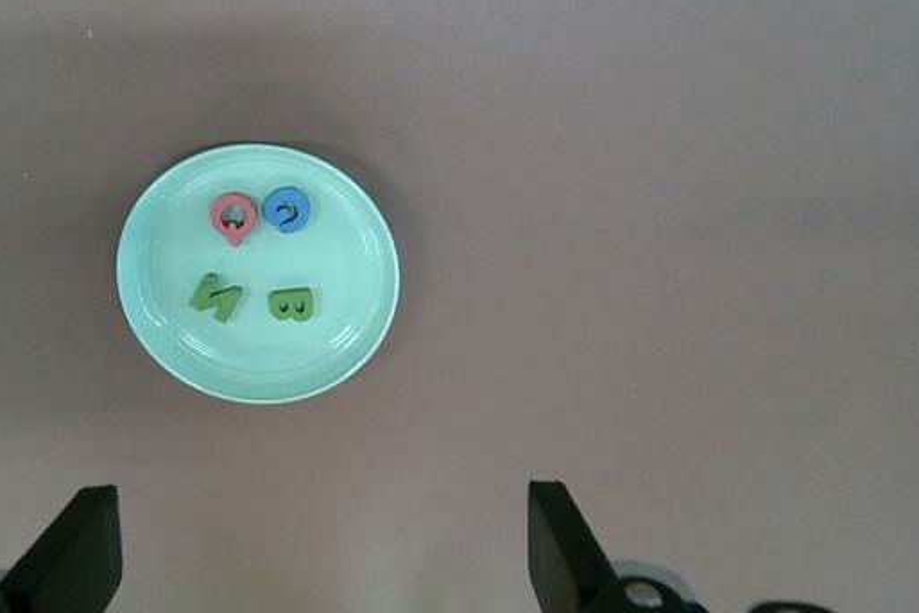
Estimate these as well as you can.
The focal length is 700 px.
Which side of the fingers is the pale green plate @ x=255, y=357 on, and how far over (inches)? -> 2.9in left, approximately.
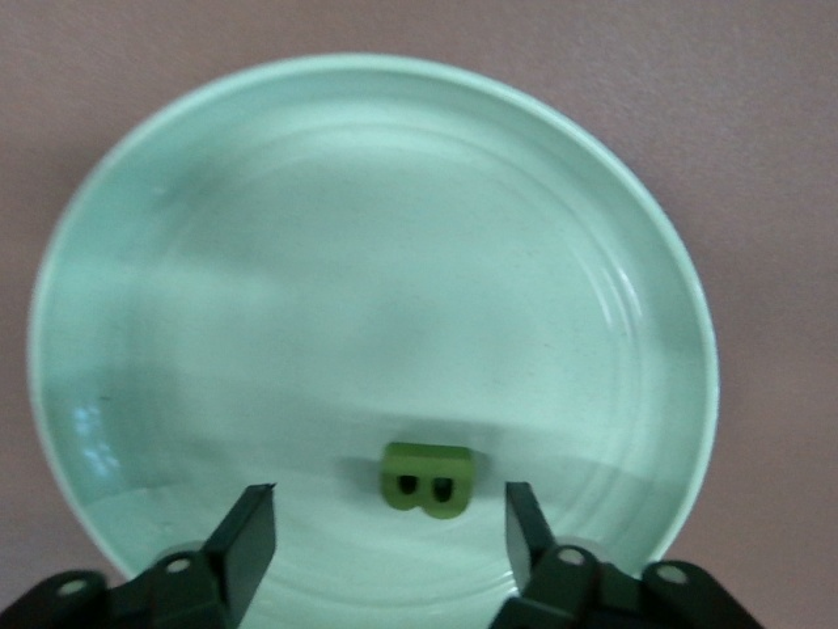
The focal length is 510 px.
Which side of the fingers is the pale green plate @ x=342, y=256 on, and how far over (inches)? -> 0.5in left, approximately.
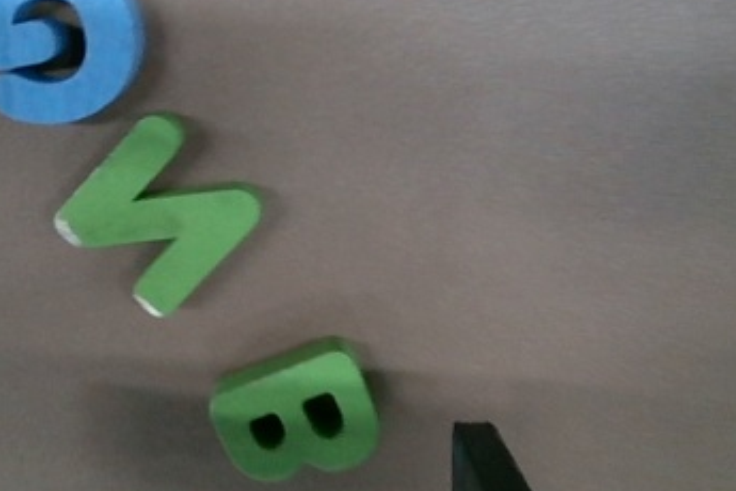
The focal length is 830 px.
Which side of the fingers is the small green letter @ x=293, y=410 on, and how far over (inches)? -> 0.6in right, approximately.
